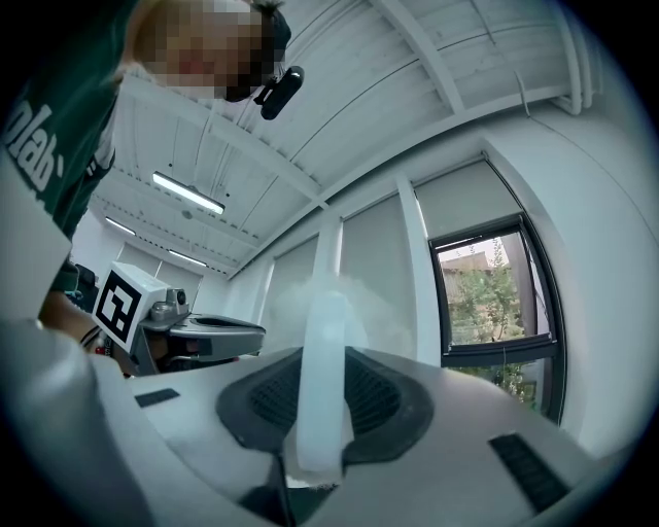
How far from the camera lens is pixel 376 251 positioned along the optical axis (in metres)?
1.25

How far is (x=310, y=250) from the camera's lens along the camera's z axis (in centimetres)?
201.5

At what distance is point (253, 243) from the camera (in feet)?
8.90

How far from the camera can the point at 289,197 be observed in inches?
72.57

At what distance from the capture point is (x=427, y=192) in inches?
42.53

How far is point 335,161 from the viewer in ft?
4.52

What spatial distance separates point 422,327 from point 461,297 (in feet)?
1.37

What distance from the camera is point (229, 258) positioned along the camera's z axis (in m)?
3.54

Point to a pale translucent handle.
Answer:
[320,381]

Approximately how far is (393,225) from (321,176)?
0.96 meters

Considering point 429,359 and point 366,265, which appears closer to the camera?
point 429,359

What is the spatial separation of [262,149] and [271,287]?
197.3 cm

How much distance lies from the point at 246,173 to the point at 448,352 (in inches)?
95.55

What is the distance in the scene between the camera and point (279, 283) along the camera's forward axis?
2.33m

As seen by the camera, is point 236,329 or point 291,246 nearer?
point 236,329

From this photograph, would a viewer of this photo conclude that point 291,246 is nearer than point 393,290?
No

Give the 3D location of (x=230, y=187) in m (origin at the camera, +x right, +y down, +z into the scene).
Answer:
(-1.314, -1.068, 1.713)

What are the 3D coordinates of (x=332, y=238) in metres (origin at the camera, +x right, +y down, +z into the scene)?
(0.018, -0.311, 1.560)
